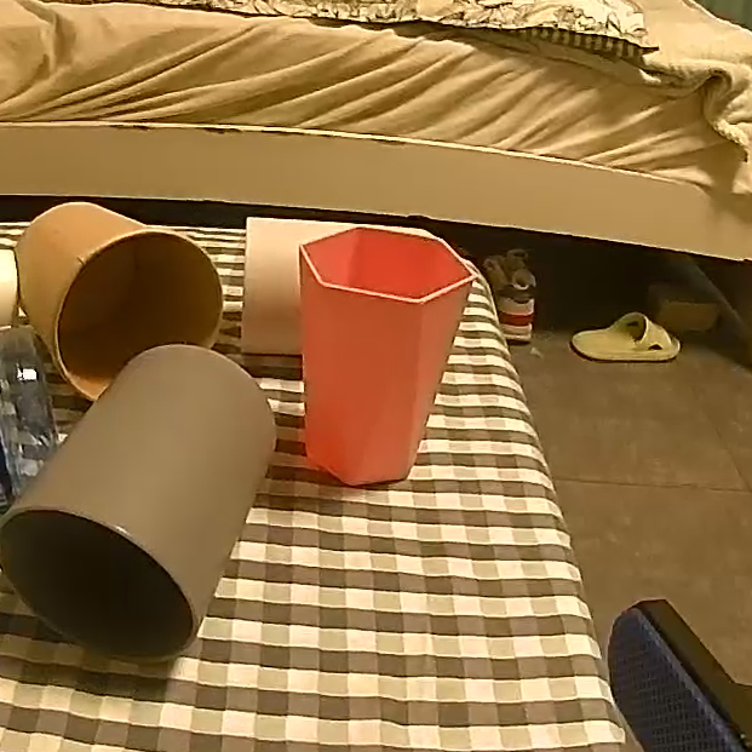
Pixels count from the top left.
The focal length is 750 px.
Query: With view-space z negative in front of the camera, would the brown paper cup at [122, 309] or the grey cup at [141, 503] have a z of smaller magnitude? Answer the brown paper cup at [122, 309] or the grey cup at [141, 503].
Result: The grey cup.
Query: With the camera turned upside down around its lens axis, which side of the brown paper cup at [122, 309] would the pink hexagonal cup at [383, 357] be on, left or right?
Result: Left.
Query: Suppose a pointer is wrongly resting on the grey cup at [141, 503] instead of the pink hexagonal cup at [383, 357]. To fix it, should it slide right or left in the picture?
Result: Right.
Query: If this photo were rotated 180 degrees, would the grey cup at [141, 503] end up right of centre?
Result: Yes.
